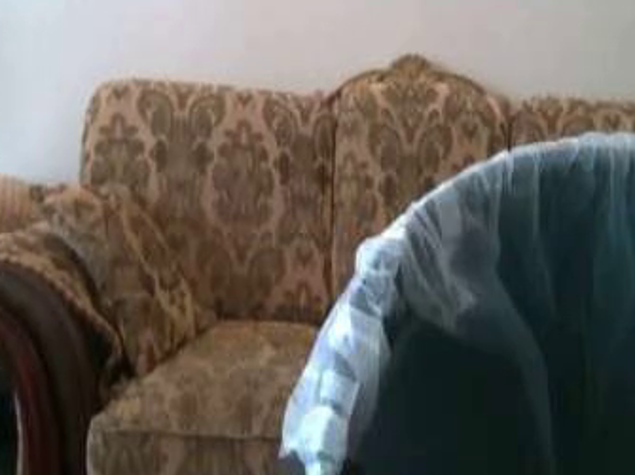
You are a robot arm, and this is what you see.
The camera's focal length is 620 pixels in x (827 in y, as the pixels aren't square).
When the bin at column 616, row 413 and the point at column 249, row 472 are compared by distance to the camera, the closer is the bin at column 616, row 413.
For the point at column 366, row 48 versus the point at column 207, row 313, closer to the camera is the point at column 207, row 313.
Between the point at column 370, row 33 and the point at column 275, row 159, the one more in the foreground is the point at column 275, row 159.
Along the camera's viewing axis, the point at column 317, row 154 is 6 feet out.
